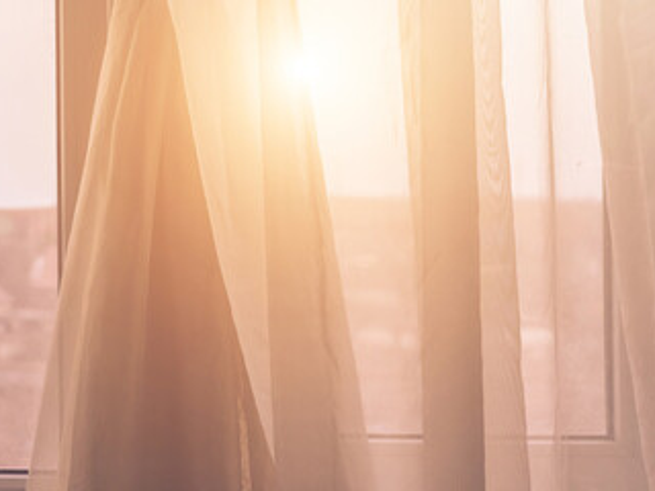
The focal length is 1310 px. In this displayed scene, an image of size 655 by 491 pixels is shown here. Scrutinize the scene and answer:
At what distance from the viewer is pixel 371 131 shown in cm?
136

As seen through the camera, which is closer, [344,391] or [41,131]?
[344,391]

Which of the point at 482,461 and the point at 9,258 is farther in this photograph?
the point at 9,258

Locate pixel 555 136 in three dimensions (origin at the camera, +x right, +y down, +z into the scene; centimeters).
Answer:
(23, -11, 135)

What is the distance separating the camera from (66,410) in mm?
1347

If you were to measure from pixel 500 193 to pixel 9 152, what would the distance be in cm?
68

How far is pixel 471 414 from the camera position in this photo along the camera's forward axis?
1290 millimetres

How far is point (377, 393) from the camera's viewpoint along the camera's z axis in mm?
1355

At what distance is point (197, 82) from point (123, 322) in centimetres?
26

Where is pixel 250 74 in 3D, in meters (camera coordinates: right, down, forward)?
(-0.08, -0.18, 1.34)

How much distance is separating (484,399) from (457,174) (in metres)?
0.22

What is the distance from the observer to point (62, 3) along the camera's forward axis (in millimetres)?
1543

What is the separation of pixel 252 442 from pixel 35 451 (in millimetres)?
233

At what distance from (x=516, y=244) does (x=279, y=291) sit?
0.80ft

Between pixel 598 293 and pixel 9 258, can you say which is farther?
pixel 9 258

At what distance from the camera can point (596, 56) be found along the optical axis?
52.7 inches

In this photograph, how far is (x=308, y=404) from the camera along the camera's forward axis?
132cm

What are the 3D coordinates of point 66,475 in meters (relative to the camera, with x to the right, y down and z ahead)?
(-0.27, 0.24, 1.34)

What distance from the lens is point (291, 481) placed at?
51.3 inches

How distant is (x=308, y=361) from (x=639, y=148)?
0.39m

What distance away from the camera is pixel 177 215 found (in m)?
1.39
